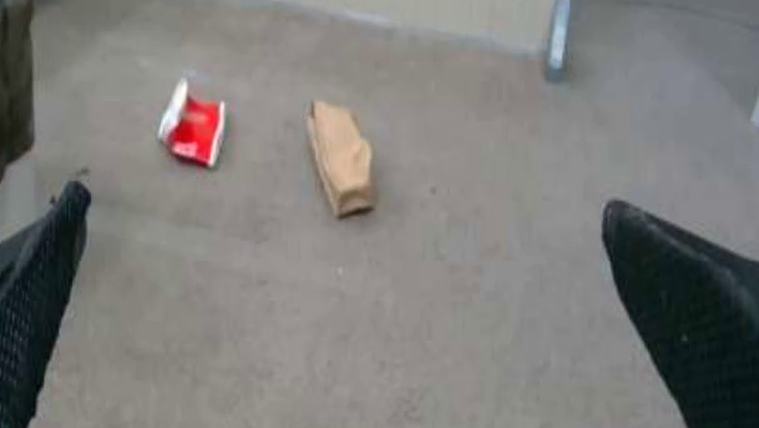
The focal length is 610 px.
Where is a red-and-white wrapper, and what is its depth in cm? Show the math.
Location: (190, 126)
Edges: (166, 111), (221, 136)
Size in the image = √((221 − 166)² + (136 − 111)²) = 60 px
Physical size ≈ 9.4 cm
Depth = focal length × physical size ÷ size in the image = 610 × 9.4 ÷ 60 = 95.6 cm
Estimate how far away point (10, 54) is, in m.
0.629
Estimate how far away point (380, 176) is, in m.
0.985
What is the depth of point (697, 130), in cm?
119.9
